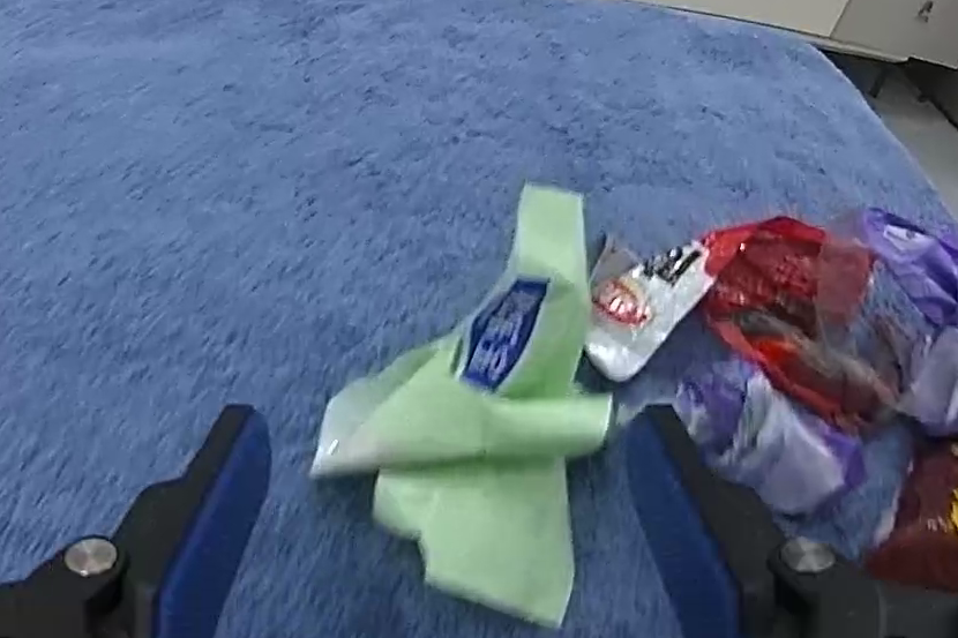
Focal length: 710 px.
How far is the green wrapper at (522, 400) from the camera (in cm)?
17.0
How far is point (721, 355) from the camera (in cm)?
21.5
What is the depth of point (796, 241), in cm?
20.6
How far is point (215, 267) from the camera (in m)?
0.206
